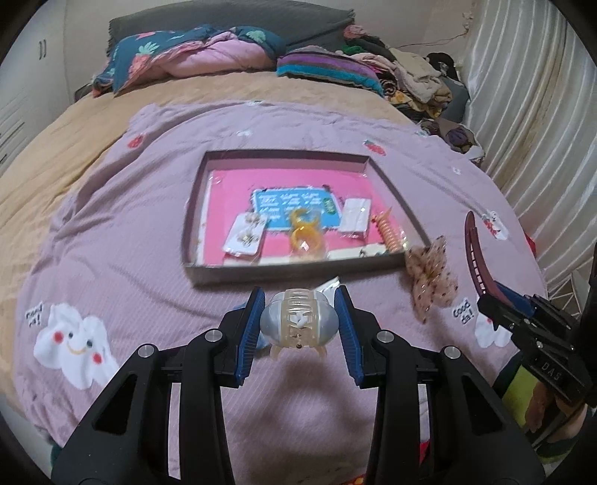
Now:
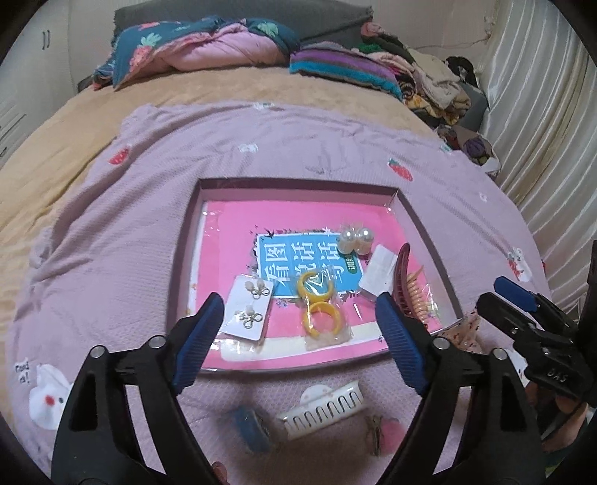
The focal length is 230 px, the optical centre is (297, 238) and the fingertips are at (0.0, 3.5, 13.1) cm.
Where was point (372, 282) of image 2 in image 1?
[347, 223]
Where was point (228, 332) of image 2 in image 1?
[231, 249]
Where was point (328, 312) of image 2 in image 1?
[312, 237]
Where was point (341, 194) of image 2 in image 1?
[321, 162]
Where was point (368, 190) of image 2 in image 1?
[344, 159]
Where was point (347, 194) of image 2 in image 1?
[327, 162]
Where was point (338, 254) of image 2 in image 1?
[319, 201]
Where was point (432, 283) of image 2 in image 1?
[403, 225]
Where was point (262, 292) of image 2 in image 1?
[258, 222]
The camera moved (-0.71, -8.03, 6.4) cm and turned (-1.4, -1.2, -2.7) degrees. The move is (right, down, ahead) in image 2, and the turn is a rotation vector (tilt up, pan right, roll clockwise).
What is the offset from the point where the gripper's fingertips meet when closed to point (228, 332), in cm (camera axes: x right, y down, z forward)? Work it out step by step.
In image 1: (231, 249)
Lens distortion: too large to triangulate
Depth ≈ 18.7 cm
Right of the camera ≈ -6.2 cm
Down from the camera ≈ 8.4 cm
Offset = (right, down, depth) − fingertips = (-6.2, 8.4, 18.7) − (0.0, 3.5, 13.1) = (-6.2, 4.9, 5.6) cm
Is that point where the fingertips would close? no
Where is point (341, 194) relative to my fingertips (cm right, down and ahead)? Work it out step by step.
In image 1: (321, 162)
Lens distortion: too large to triangulate
Depth ≈ 32.9 cm
Right of the camera ≈ 6.5 cm
Down from the camera ≈ -6.3 cm
Offset = (right, down, depth) − fingertips = (6.5, -6.3, 32.9) − (0.0, 3.5, 13.1) = (6.5, -9.8, 19.8) cm
Is that point where the fingertips would close? no
